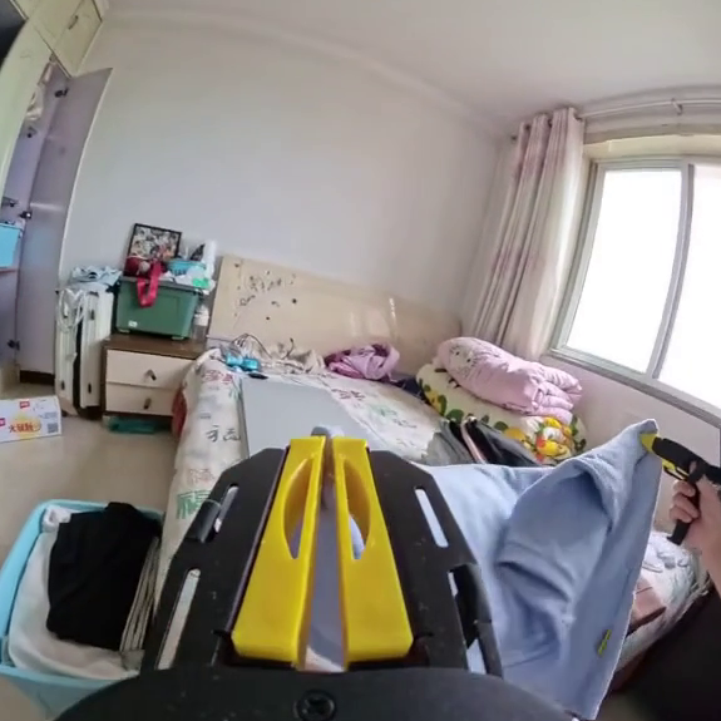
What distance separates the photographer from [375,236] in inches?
102.42

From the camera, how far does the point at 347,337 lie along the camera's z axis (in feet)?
8.597

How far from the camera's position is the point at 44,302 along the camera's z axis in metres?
1.819

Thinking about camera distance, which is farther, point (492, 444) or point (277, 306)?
point (277, 306)

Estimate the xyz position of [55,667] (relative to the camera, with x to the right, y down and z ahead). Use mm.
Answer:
(-550, 525, 304)

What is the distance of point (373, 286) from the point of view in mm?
2693

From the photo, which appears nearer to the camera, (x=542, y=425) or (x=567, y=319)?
(x=542, y=425)

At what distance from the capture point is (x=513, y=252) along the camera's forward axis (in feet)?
8.084

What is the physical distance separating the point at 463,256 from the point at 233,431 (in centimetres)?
247.3

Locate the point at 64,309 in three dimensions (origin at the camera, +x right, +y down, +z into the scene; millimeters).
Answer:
(-1602, -367, 1516)

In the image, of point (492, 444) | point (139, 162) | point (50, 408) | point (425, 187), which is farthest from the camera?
point (425, 187)

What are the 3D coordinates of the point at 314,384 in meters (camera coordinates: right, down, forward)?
(-0.254, 0.127, 1.924)

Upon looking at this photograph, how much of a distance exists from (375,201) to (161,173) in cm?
151.0

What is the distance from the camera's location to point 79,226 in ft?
6.013

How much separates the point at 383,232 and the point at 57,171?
237.9 centimetres

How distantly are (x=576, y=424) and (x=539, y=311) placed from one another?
0.821m

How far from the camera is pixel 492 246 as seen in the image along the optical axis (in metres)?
2.712

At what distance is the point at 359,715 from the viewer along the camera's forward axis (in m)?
0.035

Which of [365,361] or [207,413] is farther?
[365,361]

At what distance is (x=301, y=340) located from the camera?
2.470m

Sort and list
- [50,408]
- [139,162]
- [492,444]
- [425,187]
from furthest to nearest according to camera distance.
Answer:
[425,187]
[139,162]
[50,408]
[492,444]

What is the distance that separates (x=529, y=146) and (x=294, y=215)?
190.7 centimetres

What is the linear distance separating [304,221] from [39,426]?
6.917 feet
